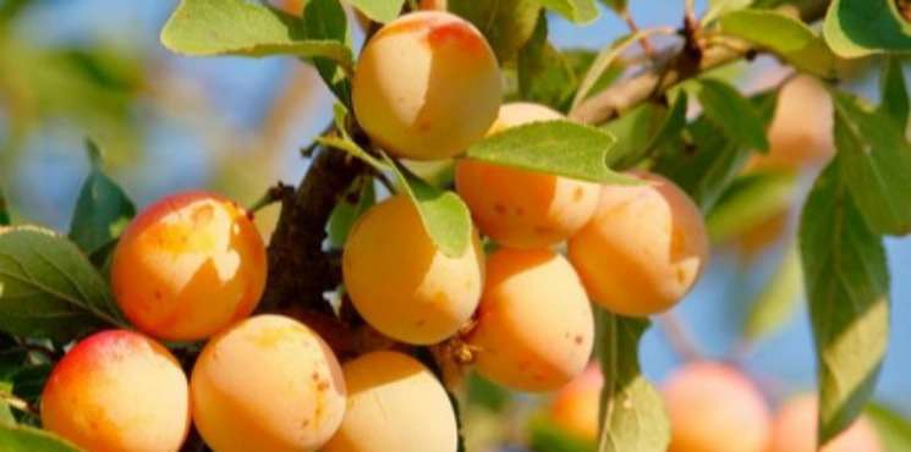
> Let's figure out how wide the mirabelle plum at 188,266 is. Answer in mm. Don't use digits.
Twenty-nine millimetres
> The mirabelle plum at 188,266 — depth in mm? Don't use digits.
Five hundred twenty-six millimetres
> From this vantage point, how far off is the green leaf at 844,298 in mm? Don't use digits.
Six hundred forty-one millimetres
